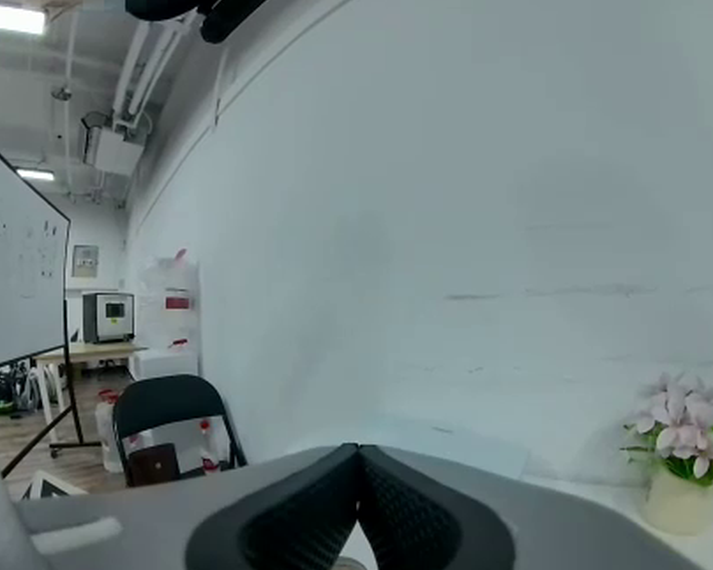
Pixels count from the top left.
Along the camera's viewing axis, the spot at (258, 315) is 846mm out.
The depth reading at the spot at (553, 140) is 368mm.
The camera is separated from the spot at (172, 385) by 872mm.
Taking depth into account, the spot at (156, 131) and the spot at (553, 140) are 3737mm apart.
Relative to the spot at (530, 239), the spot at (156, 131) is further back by 2132mm.
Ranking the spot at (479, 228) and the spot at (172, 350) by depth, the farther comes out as the spot at (172, 350).
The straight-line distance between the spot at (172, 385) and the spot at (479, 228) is 1130mm.
